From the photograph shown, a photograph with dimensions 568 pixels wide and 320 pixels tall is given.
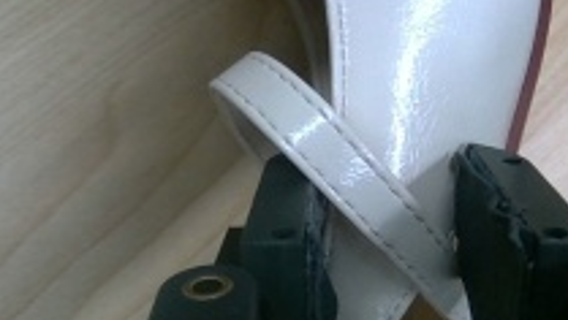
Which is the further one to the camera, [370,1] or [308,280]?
[370,1]

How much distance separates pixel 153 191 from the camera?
0.528 ft

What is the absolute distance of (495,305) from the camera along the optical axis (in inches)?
3.33

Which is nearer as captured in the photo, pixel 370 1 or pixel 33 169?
pixel 370 1

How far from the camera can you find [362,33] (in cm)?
10.7

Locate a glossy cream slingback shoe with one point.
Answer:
(444, 6)

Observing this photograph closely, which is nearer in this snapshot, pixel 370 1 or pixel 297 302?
pixel 297 302

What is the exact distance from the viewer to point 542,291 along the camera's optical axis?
7.5cm

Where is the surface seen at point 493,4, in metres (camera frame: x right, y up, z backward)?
(0.044, 0.032, -0.121)

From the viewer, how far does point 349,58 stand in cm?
10.6

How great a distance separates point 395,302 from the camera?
10.8cm

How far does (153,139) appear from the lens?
0.533 ft

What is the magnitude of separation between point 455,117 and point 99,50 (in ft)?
0.318

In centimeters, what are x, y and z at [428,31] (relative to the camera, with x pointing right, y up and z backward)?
(2.8, 2.4, -11.2)

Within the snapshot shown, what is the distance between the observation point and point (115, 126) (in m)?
0.162

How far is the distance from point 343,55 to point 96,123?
0.268ft

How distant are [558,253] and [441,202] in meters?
0.039
